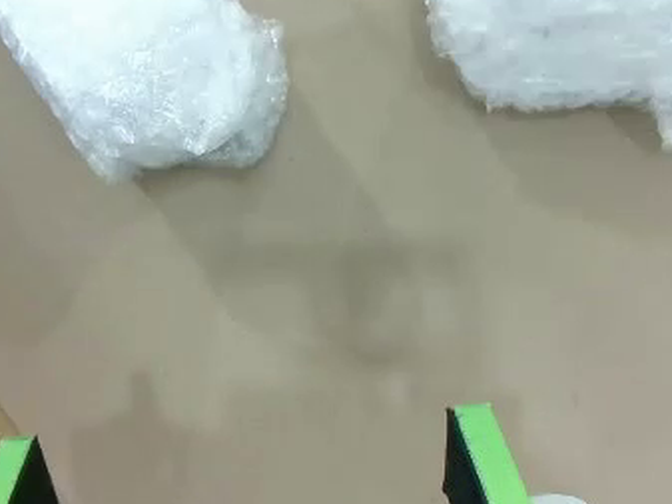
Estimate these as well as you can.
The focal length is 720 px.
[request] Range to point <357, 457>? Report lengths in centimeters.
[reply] 24.5
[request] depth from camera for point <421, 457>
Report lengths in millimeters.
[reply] 245
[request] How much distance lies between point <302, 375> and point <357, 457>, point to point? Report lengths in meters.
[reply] 0.035
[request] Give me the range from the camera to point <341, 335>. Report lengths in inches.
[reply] 9.8
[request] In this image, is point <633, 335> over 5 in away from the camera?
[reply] Yes.
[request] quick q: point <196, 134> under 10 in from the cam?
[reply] Yes.
